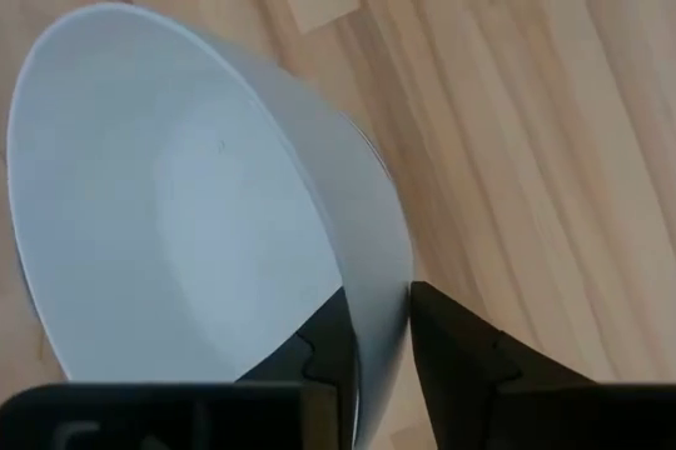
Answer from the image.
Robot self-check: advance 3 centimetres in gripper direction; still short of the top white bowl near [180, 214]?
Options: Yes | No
Yes
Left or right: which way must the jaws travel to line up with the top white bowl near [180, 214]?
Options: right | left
left
